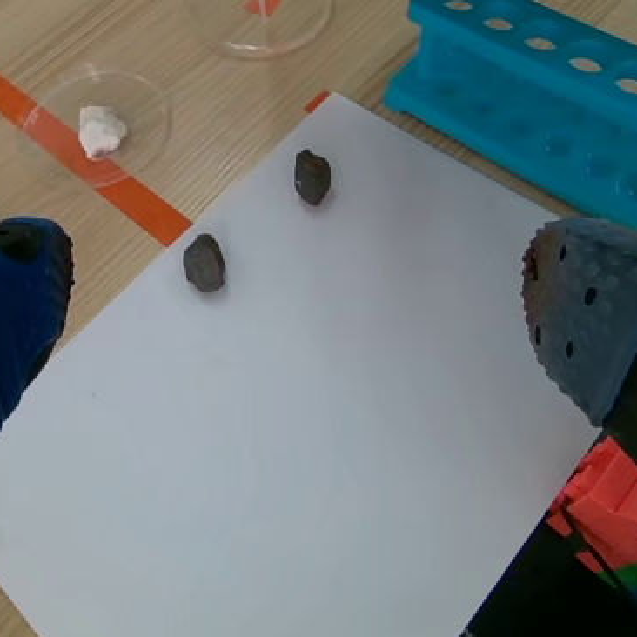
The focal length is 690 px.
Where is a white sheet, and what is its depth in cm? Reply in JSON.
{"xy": [336, 429], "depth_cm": 30.1}
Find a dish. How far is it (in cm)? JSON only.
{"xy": [216, 25], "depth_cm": 44.4}
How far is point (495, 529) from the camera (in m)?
0.27
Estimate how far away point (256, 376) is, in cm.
31.8
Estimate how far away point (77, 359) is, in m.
0.33
